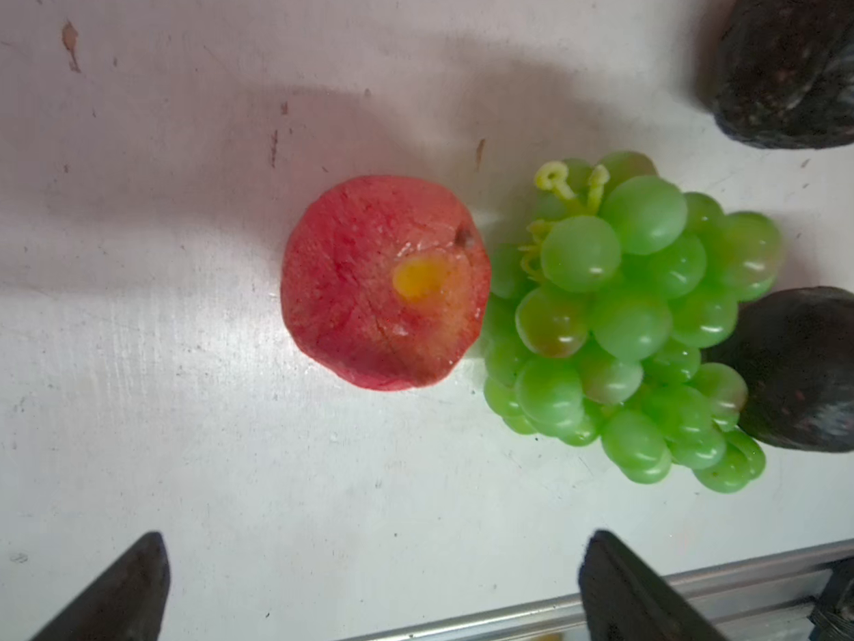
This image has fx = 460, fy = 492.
Prompt: To give the red apple more sideways clearance from the dark avocado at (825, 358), which way should the red apple be slid in the image, right or left?
Response: left

Prompt: Which of the gripper's sides, left or right, faces the dark avocado from the wrist camera's view?
Response: right

